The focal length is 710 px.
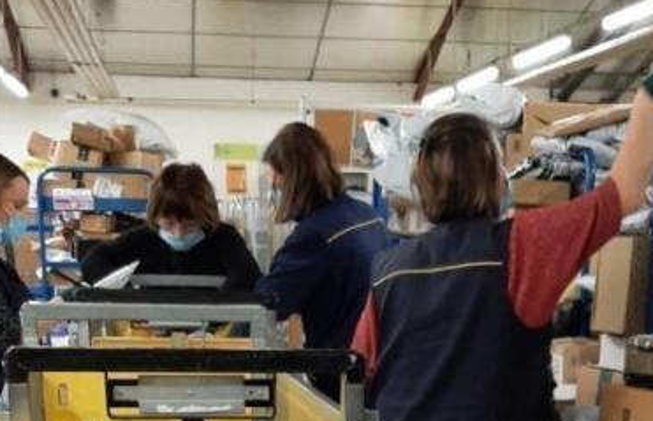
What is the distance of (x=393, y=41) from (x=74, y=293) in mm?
8895

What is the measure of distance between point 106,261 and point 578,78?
10.2 m

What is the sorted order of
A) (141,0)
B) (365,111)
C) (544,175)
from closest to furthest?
(544,175), (365,111), (141,0)

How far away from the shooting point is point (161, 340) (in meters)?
2.21

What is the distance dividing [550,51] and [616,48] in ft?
7.42

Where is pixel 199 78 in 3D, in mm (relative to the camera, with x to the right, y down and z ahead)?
(-2027, -2138, 11681)

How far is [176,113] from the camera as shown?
11697mm

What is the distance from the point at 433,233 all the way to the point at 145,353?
726 mm

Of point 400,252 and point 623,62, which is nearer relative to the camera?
point 400,252

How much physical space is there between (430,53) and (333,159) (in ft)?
28.7

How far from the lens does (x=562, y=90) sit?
467 inches

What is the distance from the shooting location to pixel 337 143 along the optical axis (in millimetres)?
5727

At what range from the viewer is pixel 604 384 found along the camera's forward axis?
214cm

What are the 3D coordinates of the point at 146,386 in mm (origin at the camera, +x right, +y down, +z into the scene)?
(-271, 268, 1109)

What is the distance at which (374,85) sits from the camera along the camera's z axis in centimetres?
1161

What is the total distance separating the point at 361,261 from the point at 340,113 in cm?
360

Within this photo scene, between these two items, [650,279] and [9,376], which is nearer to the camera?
[9,376]

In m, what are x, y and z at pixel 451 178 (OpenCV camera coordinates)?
(0.28, -0.07, 1.55)

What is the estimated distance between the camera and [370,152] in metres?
4.83

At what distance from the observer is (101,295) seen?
2.02 m

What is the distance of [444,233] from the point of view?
1.54m

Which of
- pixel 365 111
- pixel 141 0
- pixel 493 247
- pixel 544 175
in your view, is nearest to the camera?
pixel 493 247
